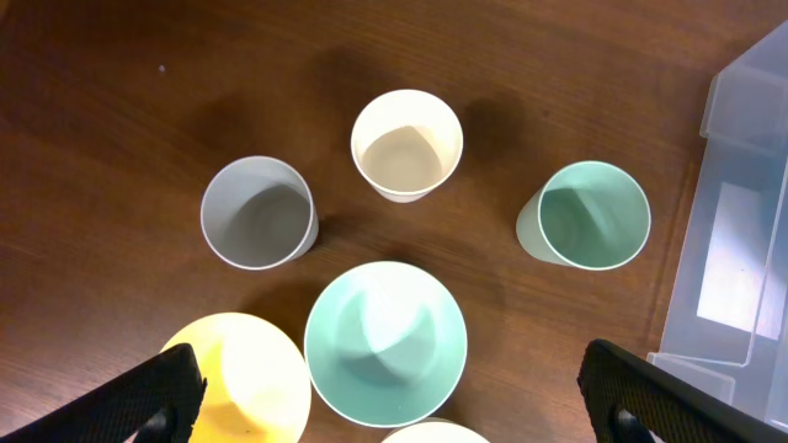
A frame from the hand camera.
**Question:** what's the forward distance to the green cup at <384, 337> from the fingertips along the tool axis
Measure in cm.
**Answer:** 19.1 cm

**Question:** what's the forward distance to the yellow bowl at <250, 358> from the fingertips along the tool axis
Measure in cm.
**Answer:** 18.0 cm

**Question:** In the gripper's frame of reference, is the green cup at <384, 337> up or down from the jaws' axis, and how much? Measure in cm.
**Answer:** Down by 16.5 cm

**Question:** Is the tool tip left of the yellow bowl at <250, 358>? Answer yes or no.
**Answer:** No

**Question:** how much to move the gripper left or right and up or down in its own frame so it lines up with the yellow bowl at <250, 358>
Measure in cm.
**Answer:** Left by 12.2 cm / down by 17.9 cm

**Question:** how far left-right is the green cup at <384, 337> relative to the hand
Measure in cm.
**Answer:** Left by 0.9 cm

